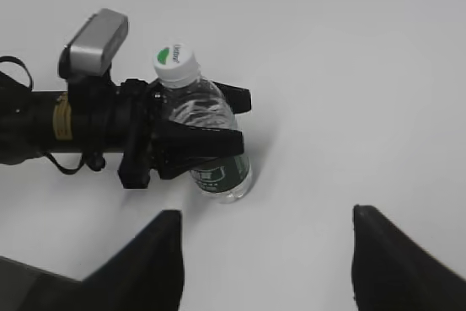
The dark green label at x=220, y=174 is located two hundred fifty-seven millimetres from the end effector's fingertips.
